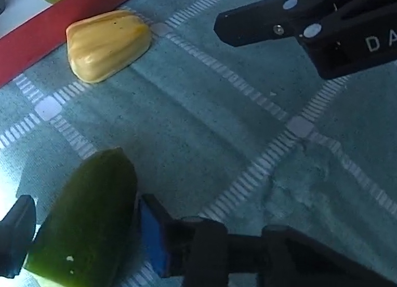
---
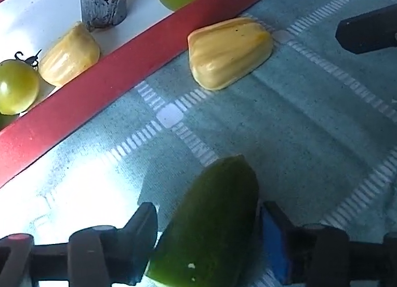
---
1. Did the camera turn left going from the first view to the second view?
Yes.
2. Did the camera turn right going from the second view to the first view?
Yes.
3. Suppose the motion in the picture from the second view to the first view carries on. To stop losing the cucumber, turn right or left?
Left.
